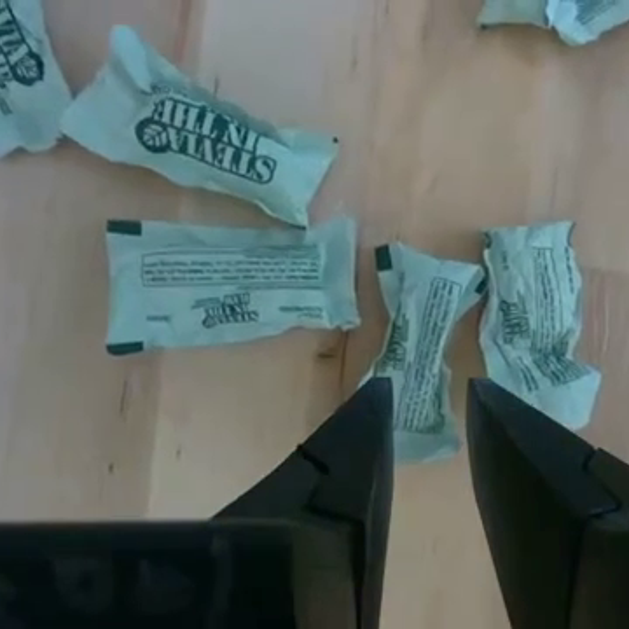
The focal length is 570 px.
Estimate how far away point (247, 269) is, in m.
0.134
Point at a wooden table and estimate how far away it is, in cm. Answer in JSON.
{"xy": [271, 439], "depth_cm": 14.2}
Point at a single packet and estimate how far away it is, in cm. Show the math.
Location: (418, 341)
Opposite edges: (408, 461), (432, 255)
Size in the image = √((432 - 408)² + (461 - 255)²) = 207 px
Actual size ≈ 5.1 cm
Distance from the camera = focal length × actual size / size in the image = 570 × 5.1 / 207 = 14.0 cm
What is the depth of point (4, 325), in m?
0.133
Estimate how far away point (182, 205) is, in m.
0.140
